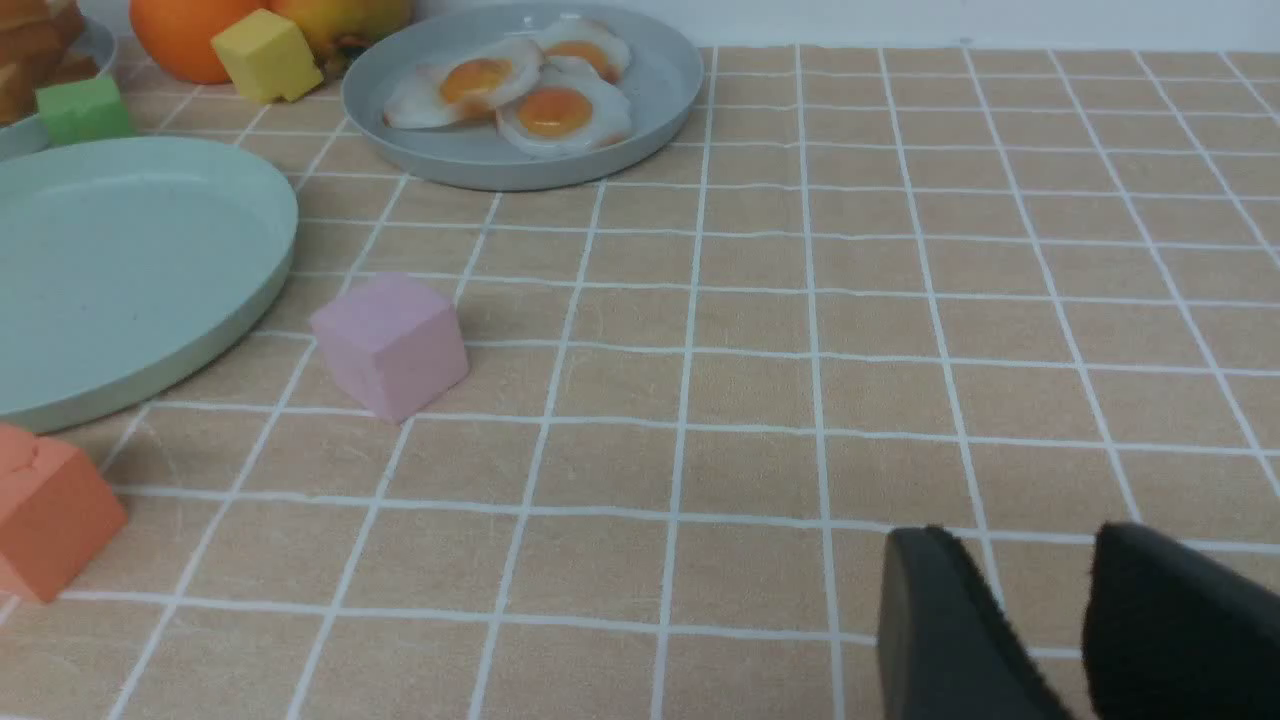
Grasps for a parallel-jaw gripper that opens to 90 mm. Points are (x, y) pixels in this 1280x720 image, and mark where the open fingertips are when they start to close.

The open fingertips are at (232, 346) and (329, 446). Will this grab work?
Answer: No

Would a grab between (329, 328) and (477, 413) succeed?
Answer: Yes

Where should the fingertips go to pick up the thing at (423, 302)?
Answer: [[293, 382], [503, 358]]

